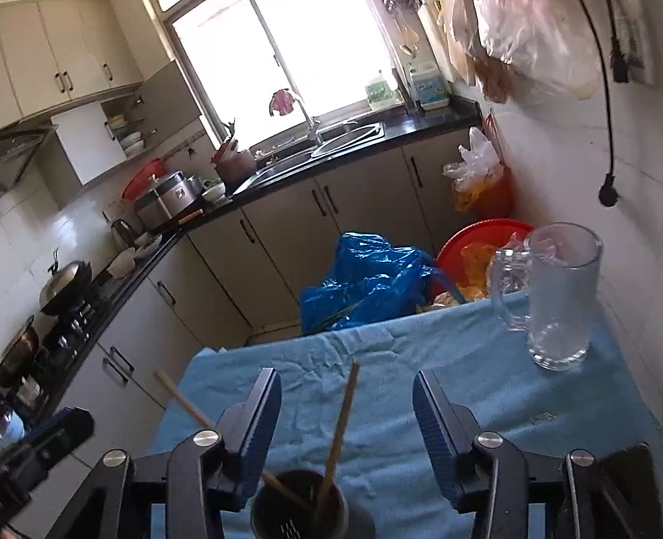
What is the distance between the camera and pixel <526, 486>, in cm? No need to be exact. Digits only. 5
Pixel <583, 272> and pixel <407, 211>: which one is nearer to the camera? pixel <583, 272>
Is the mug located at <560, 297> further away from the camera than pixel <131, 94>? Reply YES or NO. NO
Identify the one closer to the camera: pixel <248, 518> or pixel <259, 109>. pixel <248, 518>
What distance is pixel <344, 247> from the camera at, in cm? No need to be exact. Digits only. 88
